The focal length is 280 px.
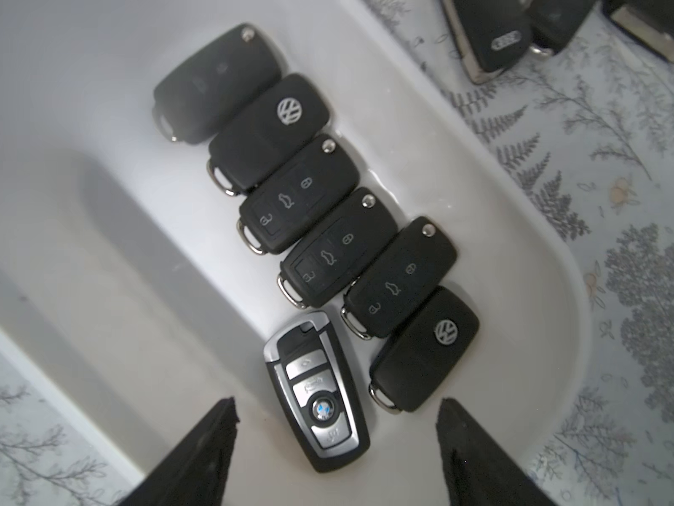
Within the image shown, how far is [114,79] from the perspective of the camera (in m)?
0.158

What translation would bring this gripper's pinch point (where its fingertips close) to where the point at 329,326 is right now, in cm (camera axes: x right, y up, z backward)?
(-0.4, 1.4, -5.8)

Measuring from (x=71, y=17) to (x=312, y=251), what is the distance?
0.181 metres

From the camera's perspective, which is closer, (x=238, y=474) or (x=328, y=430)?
(x=238, y=474)

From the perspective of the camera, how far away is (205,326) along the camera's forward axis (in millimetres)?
159

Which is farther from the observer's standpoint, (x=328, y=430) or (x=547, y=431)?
(x=328, y=430)

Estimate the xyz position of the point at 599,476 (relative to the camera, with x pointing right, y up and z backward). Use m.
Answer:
(0.165, -0.131, -0.178)

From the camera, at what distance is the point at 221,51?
14.4 centimetres

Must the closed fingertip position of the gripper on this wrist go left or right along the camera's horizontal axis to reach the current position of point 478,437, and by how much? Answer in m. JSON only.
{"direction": "right", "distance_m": 0.037}

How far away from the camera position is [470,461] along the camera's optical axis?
0.075 m

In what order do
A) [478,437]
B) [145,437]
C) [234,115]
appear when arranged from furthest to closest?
[234,115] → [145,437] → [478,437]

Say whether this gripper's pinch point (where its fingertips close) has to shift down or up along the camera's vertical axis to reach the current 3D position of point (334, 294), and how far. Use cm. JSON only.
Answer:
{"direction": "up", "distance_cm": 3.0}

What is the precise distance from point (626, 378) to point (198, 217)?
27.8cm

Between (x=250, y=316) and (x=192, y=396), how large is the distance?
45 mm

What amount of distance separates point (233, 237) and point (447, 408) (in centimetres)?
12.9

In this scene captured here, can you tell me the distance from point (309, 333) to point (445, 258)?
0.268ft

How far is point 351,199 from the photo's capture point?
0.490 feet

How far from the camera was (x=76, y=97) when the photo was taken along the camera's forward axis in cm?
15.7

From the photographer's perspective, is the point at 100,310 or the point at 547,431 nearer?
the point at 547,431

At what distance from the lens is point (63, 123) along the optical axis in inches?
6.13

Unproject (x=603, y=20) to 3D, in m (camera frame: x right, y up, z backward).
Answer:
(0.167, 0.136, -0.178)

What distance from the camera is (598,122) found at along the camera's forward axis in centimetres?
17.8

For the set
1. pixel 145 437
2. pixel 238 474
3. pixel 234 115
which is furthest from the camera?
pixel 234 115

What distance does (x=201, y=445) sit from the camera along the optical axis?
0.238ft

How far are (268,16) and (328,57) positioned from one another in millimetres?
63

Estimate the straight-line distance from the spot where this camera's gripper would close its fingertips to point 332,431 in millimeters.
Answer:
64

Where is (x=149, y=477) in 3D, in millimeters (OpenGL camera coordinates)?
(-42, -46, -63)
